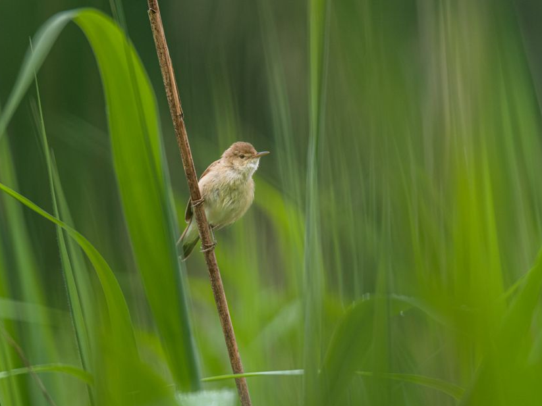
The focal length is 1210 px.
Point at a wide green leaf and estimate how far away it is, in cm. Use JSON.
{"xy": [129, 173], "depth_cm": 103.9}
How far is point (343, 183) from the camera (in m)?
0.922
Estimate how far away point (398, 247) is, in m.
0.886
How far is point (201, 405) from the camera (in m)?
0.977
